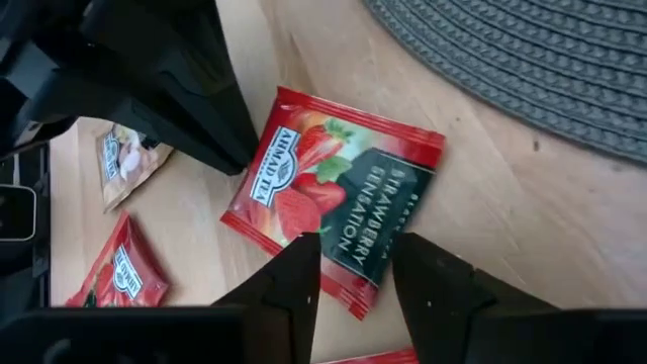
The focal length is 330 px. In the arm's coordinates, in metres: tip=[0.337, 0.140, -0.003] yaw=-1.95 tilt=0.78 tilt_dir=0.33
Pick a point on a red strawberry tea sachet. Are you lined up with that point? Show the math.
Red strawberry tea sachet: at (334, 192)
Going straight down, the gripper lands at: (363, 239)
Offset right in the picture ≈ -0.011 m
Offset up in the picture ≈ 0.018 m
Picture right, in the arm's axes = (cos(yaw), sin(yaw)) = (cos(-1.95), sin(-1.95)) = (-0.370, -0.929)
Picture up, in the arm's axes = (-sin(yaw), cos(yaw)) = (0.929, -0.370)
Move = offset right × picture right + offset up × picture up = -0.011 × (-0.370, -0.929) + 0.018 × (0.929, -0.370) = (0.021, 0.004) m
New position = tip + move = (0.337, 0.140) + (0.021, 0.004) = (0.358, 0.144) m
Distance to move = √(0.021² + 0.004²) = 0.021 m
Lined up (within 0.02 m)? 0.021 ≥ 0.02, so no
